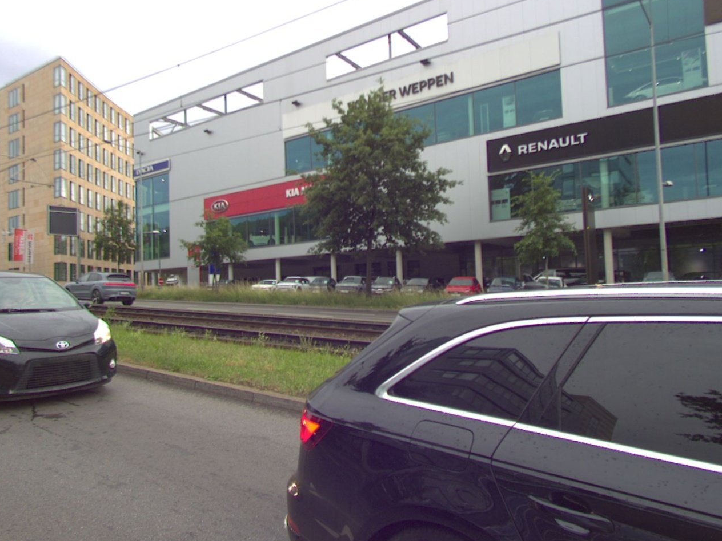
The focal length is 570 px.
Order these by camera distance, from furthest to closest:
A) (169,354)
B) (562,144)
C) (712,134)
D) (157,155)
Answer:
(157,155)
(562,144)
(712,134)
(169,354)

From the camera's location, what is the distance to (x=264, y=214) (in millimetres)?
48597

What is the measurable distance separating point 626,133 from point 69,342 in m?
32.5

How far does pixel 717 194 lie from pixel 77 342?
3213 centimetres

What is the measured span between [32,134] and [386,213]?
63601mm

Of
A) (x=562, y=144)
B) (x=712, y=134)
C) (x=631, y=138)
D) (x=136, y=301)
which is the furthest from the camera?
(x=562, y=144)

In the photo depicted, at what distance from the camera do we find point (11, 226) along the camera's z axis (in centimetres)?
7431

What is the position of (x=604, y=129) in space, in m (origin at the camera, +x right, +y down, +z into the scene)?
(13.62, -7.73, 32.96)

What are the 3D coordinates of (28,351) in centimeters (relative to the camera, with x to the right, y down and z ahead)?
(-370, 87, 613)

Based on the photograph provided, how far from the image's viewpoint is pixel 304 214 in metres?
30.9

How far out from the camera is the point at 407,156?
28412 millimetres

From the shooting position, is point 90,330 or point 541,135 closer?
point 90,330

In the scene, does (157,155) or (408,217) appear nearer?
(408,217)

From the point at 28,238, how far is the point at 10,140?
18.2m

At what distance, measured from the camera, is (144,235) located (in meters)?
42.6

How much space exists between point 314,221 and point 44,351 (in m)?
24.4

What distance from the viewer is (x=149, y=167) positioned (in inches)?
2292

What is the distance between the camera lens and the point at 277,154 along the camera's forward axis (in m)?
47.8

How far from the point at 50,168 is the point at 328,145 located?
180 ft

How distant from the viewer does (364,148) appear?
26.6 metres

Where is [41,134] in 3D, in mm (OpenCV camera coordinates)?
(-41226, -16996, 70577)

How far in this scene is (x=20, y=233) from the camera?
68139mm

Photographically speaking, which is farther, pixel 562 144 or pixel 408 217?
pixel 562 144
